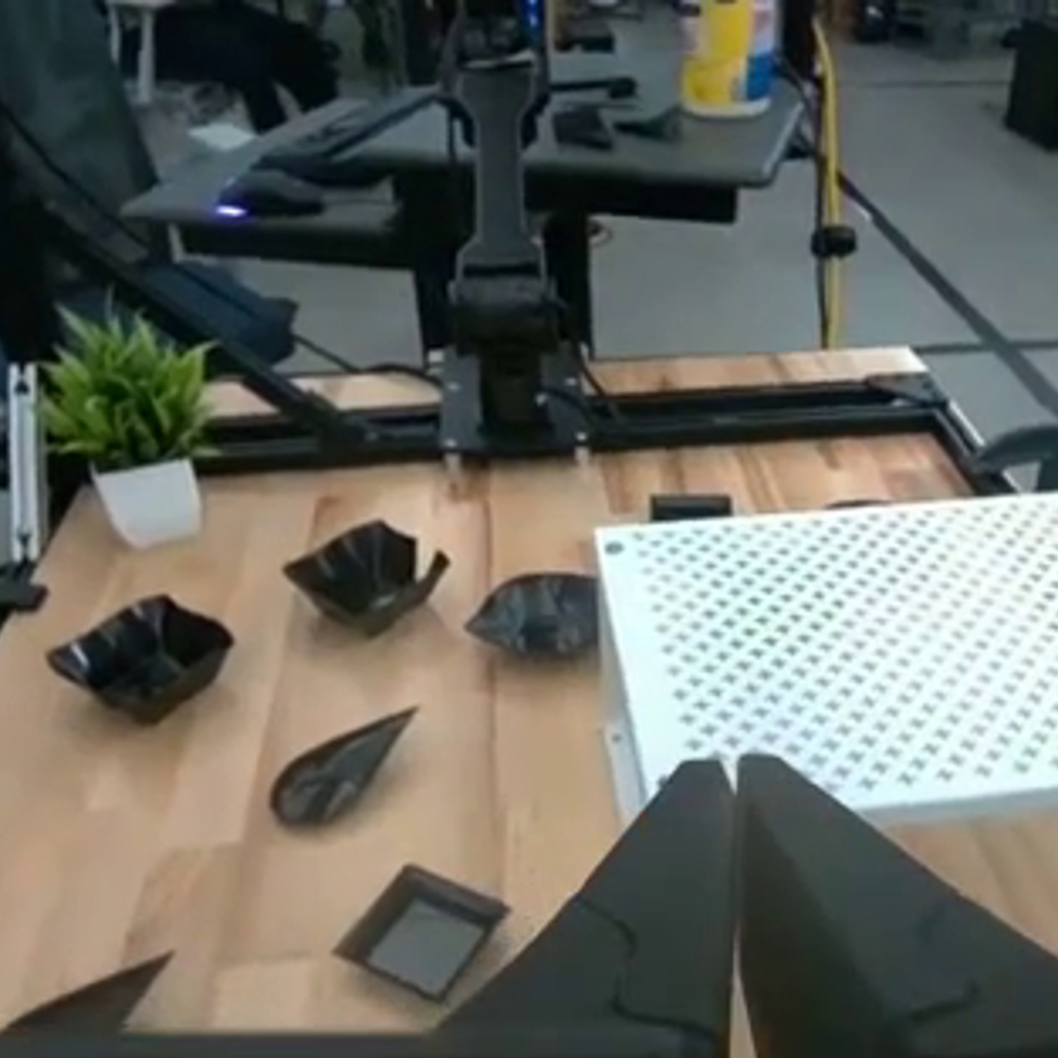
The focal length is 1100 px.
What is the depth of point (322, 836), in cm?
58.6
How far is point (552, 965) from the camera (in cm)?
6.4
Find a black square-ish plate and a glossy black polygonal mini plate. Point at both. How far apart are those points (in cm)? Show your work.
Black square-ish plate: at (424, 927), depth ≈ 52.8 cm
Glossy black polygonal mini plate: at (147, 660), depth ≈ 66.0 cm
Gap across the image ≈ 22.8 cm
Depth gap = 66.0 - 52.8 = 13.2 cm
Straight-line distance = √(gap across the image² + depth gap²) = √(22.8² + 13.2²) = 26.3 cm
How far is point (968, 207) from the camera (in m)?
4.08
